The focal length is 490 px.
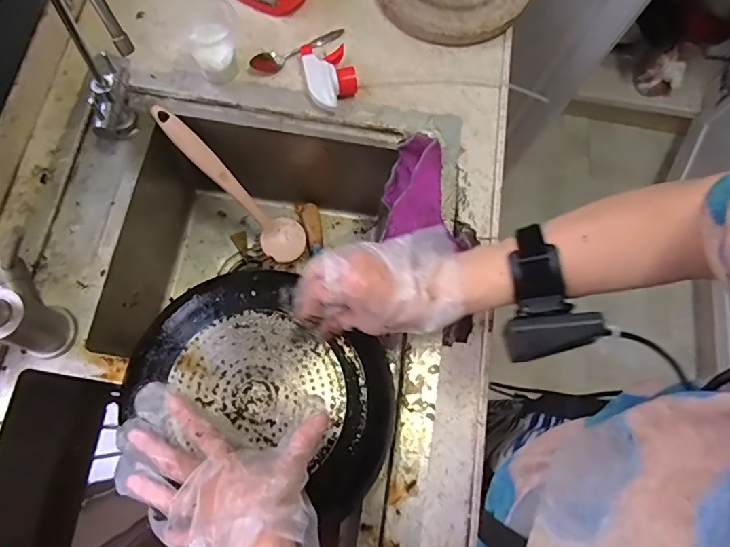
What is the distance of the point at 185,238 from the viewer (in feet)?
2.36

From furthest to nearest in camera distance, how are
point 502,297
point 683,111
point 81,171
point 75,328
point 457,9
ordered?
point 683,111 > point 457,9 > point 81,171 > point 75,328 > point 502,297

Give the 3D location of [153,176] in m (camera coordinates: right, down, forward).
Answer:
(-0.298, -0.137, 0.671)

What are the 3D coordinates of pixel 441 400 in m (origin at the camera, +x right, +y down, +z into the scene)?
(0.076, 0.129, 0.509)

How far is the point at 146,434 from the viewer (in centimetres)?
40.8

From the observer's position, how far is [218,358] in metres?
0.44

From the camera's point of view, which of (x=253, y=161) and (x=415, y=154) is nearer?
(x=415, y=154)

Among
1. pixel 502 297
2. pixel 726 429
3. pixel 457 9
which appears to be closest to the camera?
pixel 726 429

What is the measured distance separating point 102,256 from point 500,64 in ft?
1.75

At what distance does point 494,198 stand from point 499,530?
344 mm

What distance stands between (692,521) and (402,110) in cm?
50.6

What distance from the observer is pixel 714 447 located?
0.25m

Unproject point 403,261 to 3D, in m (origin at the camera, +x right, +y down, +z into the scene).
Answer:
(0.030, -0.010, 0.404)

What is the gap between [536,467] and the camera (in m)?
0.42

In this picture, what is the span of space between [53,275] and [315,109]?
13.87 inches

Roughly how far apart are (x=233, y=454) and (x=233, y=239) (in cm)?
41.1

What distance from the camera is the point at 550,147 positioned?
1738mm

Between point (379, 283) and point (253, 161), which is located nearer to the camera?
point (379, 283)

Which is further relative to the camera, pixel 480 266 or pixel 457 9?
pixel 457 9

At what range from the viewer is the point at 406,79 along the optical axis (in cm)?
62.9

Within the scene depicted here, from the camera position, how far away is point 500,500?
0.44 metres

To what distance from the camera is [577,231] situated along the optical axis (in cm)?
37.9

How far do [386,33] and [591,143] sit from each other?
1.34 metres
